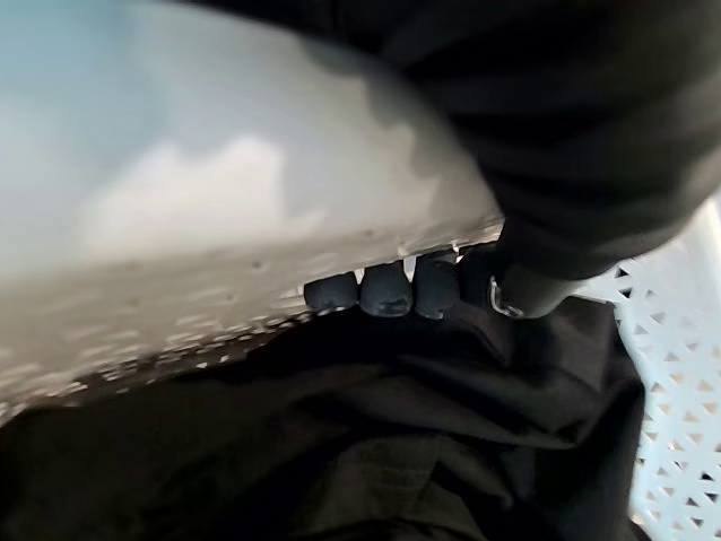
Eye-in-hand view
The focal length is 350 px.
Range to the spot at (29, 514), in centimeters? The camera is 12.6 centimeters from the spot at (29, 514).
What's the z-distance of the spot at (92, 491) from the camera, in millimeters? Close to 130 millimeters.
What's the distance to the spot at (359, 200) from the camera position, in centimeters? 7.0 centimeters, roughly.
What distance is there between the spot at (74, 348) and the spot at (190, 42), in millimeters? Estimated: 74 millimeters.
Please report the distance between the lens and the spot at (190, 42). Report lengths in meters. I'd estimate 0.045 meters.
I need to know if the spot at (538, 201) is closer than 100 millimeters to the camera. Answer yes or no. Yes.
